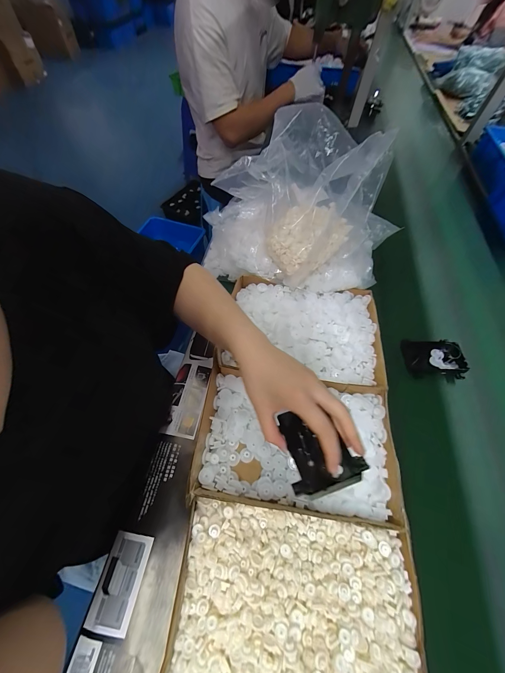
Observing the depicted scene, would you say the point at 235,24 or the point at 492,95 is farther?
the point at 492,95

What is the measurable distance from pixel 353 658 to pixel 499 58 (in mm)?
1547

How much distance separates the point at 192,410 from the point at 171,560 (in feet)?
0.61

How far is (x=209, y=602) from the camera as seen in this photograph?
0.28 metres

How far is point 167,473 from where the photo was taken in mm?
365

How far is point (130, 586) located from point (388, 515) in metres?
0.32

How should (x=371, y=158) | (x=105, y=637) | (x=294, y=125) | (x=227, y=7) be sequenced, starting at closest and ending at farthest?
(x=105, y=637)
(x=371, y=158)
(x=294, y=125)
(x=227, y=7)

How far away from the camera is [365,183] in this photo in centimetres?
45.9

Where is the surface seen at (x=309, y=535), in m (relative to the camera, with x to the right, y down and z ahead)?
(0.073, 0.252, 0.326)

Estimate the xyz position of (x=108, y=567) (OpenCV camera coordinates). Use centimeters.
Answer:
(-17.4, 28.0, 31.1)

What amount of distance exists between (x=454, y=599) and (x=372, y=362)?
1.737 feet

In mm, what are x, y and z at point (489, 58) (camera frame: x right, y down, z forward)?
(803, -943, 872)

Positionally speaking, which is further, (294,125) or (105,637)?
(294,125)

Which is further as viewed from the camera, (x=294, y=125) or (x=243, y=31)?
(x=243, y=31)

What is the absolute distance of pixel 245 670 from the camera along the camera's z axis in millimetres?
244

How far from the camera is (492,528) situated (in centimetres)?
54.0

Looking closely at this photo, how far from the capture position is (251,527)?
325 mm

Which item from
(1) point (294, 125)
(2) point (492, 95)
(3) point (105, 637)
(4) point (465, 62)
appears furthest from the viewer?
(4) point (465, 62)

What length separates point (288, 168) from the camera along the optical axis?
0.44 metres

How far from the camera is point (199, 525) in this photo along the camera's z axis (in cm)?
30.9

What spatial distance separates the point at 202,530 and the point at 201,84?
99.5 centimetres

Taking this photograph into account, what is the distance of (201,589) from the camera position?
0.28 metres

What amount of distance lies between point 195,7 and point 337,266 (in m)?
0.69
